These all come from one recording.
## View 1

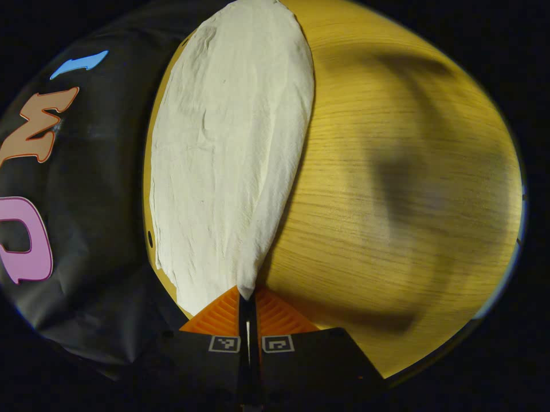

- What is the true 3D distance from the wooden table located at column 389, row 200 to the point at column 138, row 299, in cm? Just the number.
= 75.5
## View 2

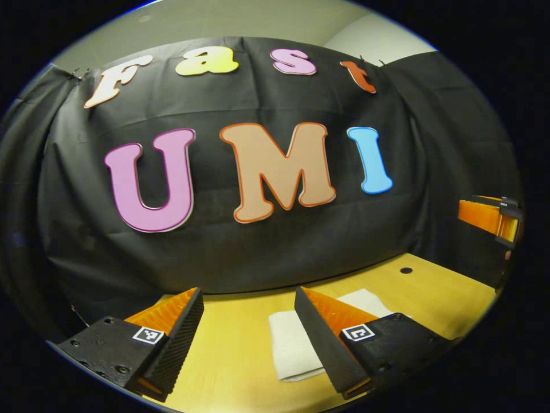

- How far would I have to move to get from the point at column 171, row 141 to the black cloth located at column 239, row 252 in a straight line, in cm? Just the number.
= 28.8
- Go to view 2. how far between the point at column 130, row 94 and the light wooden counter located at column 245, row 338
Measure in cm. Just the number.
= 68.4
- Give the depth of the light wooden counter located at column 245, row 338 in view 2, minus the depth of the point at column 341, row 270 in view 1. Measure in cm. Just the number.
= 22.4
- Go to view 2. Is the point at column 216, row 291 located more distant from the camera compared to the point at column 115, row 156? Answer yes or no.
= Yes
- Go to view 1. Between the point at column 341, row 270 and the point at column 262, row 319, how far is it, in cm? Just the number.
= 5.5
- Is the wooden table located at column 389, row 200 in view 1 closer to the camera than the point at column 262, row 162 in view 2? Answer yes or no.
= Yes
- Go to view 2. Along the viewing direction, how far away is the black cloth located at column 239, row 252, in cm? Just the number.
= 37.0
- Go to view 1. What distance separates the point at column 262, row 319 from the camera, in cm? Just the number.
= 8.7
